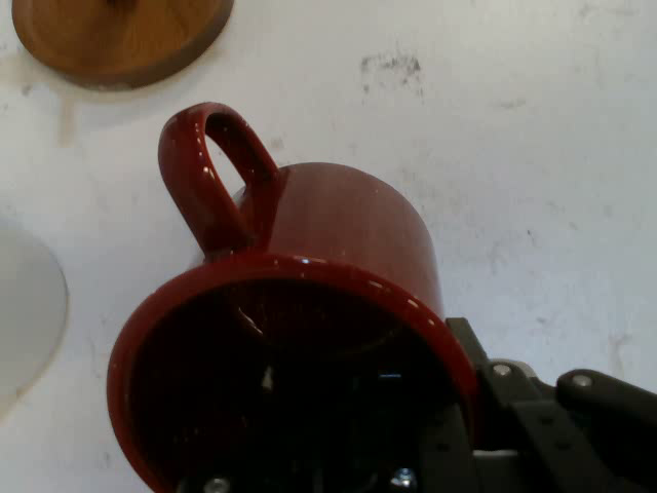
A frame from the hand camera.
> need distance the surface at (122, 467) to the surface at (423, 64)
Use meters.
Roughly 0.269m
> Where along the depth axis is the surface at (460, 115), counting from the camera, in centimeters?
Roughly 34.1cm
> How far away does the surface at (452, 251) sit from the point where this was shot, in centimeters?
Roughly 31.3cm
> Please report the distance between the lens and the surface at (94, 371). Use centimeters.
Roughly 32.6cm
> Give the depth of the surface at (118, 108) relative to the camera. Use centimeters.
Roughly 38.8cm
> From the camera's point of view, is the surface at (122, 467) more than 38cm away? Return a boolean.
False
